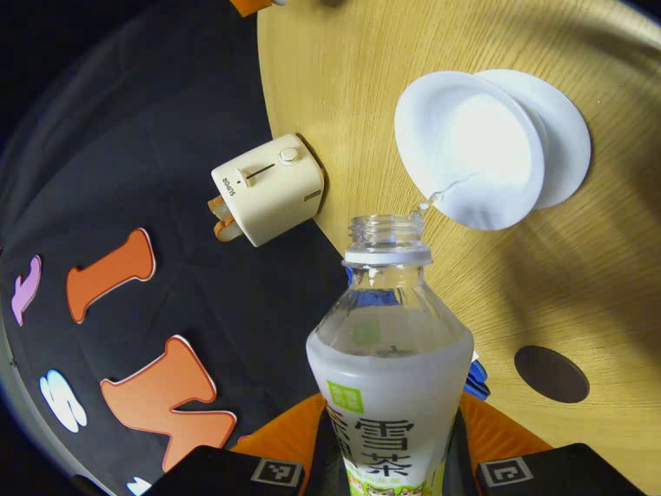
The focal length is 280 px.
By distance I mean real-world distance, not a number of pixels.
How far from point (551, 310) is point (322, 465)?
0.531ft

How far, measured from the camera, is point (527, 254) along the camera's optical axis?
132 mm

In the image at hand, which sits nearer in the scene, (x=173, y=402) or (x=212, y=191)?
(x=173, y=402)

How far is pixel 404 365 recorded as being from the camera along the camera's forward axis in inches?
2.68

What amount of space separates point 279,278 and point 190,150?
1.804 feet

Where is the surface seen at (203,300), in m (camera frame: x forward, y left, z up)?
(0.577, 0.293, -0.123)

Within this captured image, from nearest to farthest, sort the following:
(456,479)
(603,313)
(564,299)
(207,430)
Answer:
(456,479), (603,313), (564,299), (207,430)

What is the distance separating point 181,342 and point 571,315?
0.661 meters

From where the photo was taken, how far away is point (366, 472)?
0.079 m

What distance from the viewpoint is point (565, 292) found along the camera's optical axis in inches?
4.46

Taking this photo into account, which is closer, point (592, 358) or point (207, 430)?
point (592, 358)

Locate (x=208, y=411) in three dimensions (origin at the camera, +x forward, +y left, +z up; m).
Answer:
(0.460, 0.286, -0.375)

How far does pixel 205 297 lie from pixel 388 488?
0.591 metres

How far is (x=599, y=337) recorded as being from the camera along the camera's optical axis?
95 millimetres

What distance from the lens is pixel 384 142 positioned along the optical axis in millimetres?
223

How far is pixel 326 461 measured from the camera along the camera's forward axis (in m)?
0.068

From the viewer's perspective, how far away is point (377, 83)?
7.05 inches

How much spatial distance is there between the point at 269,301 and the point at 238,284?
3.42 inches

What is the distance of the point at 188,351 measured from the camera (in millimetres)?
518

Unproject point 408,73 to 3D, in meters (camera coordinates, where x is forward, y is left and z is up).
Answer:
(0.140, -0.041, 0.129)

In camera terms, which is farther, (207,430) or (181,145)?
(181,145)

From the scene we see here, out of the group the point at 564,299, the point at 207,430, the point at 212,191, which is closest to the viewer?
the point at 564,299

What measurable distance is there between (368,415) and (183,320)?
0.604 meters
